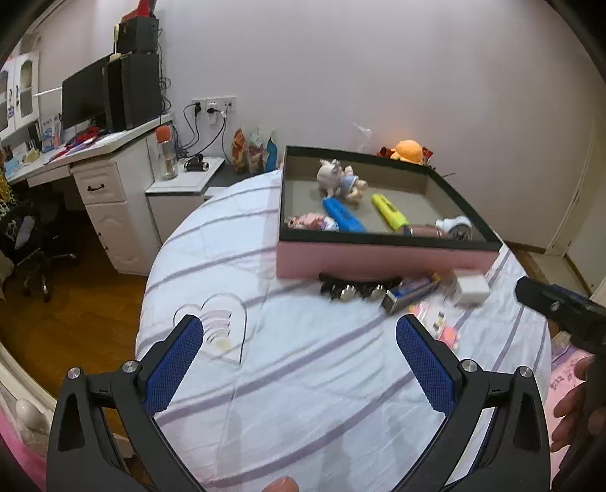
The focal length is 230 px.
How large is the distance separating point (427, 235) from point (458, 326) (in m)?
0.105

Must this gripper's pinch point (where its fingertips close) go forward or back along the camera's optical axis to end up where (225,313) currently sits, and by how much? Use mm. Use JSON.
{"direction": "forward", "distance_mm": 57}

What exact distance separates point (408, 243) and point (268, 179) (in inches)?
10.45

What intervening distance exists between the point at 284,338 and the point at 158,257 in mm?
173

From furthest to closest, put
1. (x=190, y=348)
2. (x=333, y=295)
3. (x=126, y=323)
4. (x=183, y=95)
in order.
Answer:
1. (x=183, y=95)
2. (x=126, y=323)
3. (x=333, y=295)
4. (x=190, y=348)

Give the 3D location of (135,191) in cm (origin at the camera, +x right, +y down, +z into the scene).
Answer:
(-70.9, -25.4, 81.7)

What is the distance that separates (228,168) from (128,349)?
103.3 centimetres

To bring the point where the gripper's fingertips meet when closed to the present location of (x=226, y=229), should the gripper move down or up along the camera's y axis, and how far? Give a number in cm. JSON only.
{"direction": "up", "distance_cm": 6.0}

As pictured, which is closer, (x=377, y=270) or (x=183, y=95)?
(x=377, y=270)

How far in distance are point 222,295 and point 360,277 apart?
0.138 metres

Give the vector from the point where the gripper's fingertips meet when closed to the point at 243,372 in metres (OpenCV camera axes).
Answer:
(-0.039, 0.056, 0.021)

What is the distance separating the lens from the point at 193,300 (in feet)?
0.633

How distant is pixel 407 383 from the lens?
15.0cm

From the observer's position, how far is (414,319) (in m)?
0.097

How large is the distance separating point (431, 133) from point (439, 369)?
55.73 inches

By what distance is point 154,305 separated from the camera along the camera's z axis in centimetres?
18.4

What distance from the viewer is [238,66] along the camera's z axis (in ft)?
2.854

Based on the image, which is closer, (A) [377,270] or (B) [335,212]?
(A) [377,270]

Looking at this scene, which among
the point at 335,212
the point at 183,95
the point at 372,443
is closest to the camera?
the point at 372,443

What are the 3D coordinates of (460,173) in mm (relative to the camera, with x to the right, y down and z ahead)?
(1068, -496, 1200)

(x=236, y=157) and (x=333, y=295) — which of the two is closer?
(x=333, y=295)

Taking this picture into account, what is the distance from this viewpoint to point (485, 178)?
3.936 ft

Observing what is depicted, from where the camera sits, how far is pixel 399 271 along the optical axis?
229mm

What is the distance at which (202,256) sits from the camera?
236mm

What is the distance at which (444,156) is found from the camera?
1.138 meters

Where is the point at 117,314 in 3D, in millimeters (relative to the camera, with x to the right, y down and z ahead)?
(-889, 323, 872)

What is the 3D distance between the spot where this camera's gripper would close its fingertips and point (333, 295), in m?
0.086
